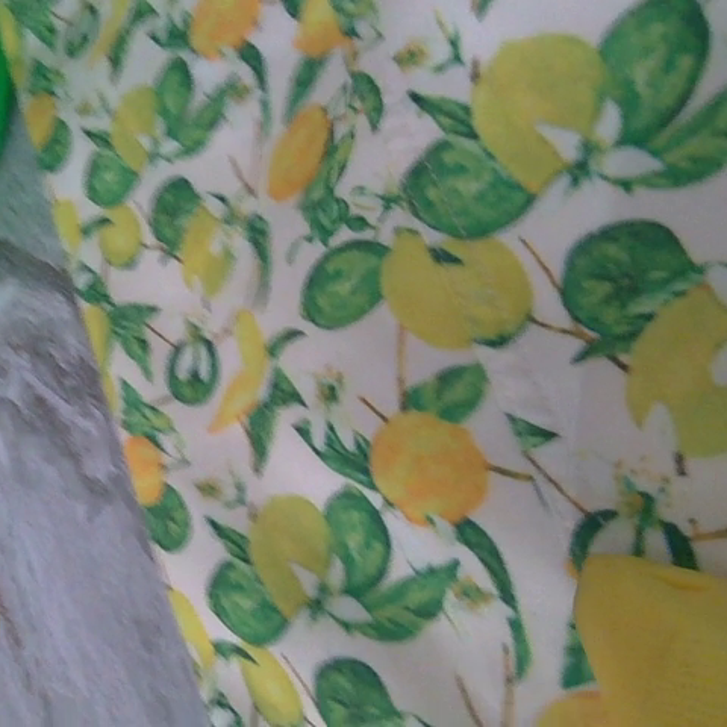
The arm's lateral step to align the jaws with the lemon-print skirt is 2.8 cm right.
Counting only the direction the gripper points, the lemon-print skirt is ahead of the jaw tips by 5.1 cm.
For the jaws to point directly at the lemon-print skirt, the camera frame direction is up.
